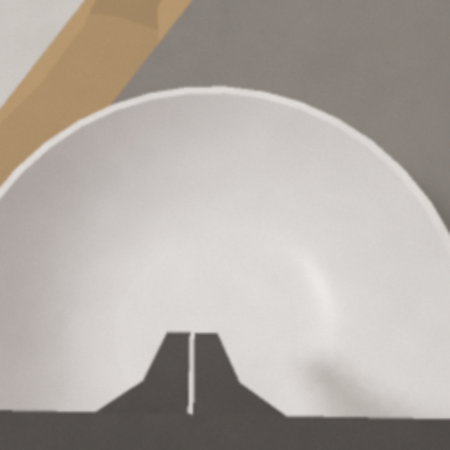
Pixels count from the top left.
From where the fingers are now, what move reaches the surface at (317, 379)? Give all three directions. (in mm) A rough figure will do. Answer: Right by 47 millimeters, then down by 35 millimeters, then forward by 40 millimeters
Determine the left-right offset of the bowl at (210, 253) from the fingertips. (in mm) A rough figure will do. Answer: Right by 7 millimeters
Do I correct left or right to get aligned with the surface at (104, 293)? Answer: Left
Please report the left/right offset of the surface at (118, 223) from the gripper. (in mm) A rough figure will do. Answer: Left by 32 millimeters
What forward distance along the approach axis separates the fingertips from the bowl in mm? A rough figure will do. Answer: 72 millimeters
